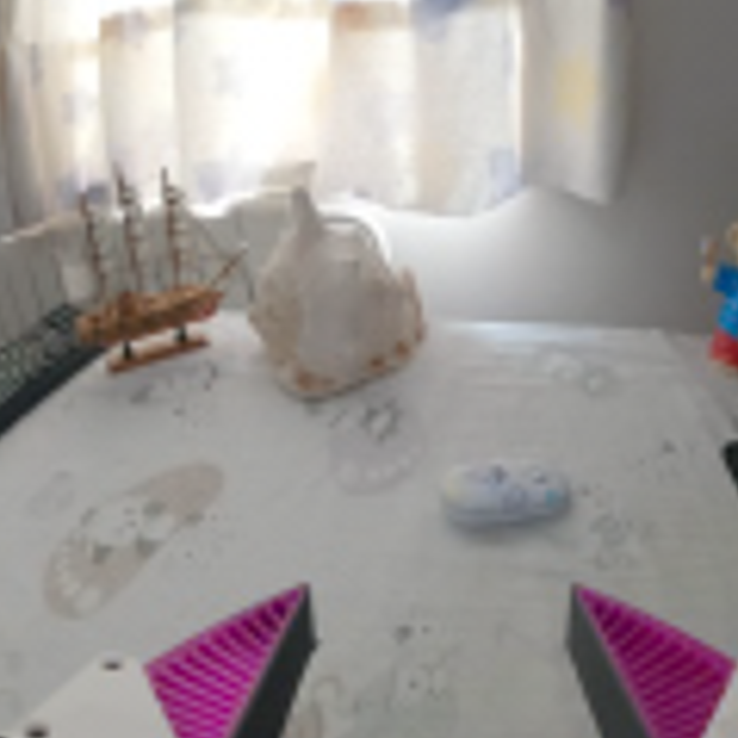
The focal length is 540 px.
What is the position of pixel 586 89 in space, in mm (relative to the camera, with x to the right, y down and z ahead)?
(287, -394, 639)

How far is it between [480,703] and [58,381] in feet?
1.864

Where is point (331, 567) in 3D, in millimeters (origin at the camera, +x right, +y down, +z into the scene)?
(-30, 141, 371)

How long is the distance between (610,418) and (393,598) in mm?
290

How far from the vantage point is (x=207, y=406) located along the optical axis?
0.548 meters

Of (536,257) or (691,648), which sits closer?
(691,648)

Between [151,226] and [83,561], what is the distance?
2.039ft

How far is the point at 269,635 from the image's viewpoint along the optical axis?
4.89 inches

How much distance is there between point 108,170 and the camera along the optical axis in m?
0.868

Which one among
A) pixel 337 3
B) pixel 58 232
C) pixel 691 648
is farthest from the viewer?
pixel 58 232

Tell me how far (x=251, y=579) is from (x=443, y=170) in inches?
22.11

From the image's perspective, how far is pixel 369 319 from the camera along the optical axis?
21.56 inches

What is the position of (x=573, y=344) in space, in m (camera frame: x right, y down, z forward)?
(0.245, -0.032, 0.622)

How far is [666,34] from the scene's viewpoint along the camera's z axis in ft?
2.035

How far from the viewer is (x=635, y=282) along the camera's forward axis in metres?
0.840

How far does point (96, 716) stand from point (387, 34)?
76.2 centimetres

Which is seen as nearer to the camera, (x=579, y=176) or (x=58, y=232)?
(x=579, y=176)

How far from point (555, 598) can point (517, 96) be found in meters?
0.683

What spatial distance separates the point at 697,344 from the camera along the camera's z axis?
605 mm

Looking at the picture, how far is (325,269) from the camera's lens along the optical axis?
0.527 metres

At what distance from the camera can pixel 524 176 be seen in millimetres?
780

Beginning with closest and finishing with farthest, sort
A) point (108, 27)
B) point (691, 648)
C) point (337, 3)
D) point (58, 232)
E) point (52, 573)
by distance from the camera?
point (691, 648), point (52, 573), point (337, 3), point (108, 27), point (58, 232)

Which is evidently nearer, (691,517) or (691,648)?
(691,648)
